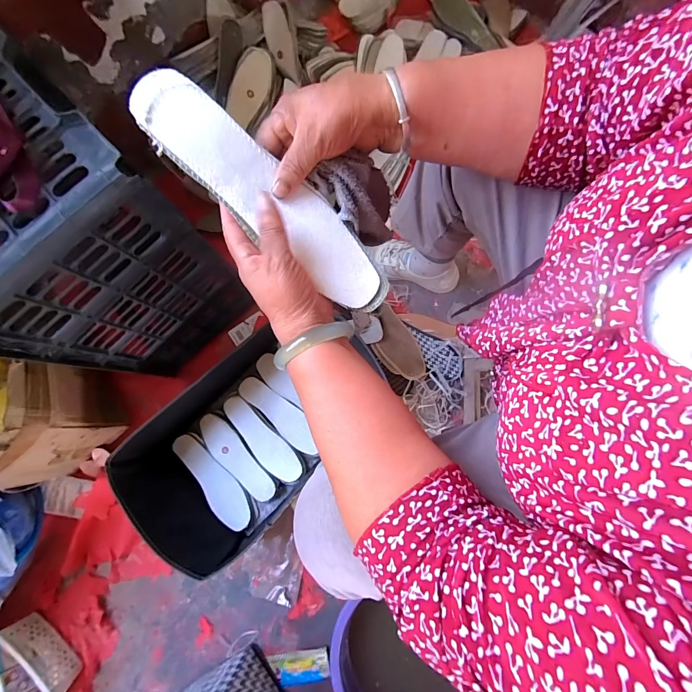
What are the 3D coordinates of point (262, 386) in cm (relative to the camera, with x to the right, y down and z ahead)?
(-18.4, 8.8, 75.9)

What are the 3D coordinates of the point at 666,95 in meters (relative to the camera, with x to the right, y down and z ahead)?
(0.191, -0.150, 0.206)

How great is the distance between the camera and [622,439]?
17.4 cm

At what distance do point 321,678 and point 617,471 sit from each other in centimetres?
79.9

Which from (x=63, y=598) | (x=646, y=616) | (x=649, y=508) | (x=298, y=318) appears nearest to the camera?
(x=646, y=616)

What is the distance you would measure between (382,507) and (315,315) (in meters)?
0.155

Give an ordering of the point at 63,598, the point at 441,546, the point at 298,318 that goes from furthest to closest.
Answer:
1. the point at 63,598
2. the point at 298,318
3. the point at 441,546

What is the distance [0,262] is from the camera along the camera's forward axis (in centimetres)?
35.1

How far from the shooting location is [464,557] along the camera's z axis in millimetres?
204

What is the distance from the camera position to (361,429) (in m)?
0.258

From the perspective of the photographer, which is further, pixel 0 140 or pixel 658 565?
pixel 0 140

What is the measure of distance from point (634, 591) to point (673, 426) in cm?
7.1

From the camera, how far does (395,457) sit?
9.90 inches

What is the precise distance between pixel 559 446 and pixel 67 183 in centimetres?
52.9

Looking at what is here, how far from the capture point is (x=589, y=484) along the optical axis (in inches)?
7.35

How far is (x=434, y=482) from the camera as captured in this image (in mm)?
248

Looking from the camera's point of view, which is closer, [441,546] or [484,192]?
[441,546]

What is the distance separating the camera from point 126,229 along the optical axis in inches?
16.95

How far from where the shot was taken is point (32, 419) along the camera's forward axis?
566 mm

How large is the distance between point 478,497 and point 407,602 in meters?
0.088

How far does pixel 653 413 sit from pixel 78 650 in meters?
1.088

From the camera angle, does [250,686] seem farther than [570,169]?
Yes

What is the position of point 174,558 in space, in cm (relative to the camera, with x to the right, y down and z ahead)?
(-28.2, 35.1, 57.0)
